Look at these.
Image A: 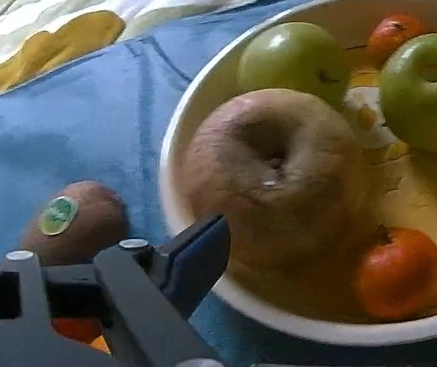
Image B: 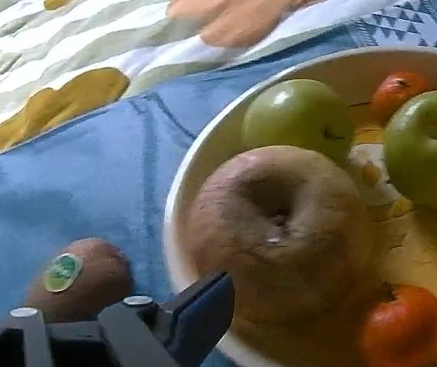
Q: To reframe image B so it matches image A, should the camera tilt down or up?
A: down
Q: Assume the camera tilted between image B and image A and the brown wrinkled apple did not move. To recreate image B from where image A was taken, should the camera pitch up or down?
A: up
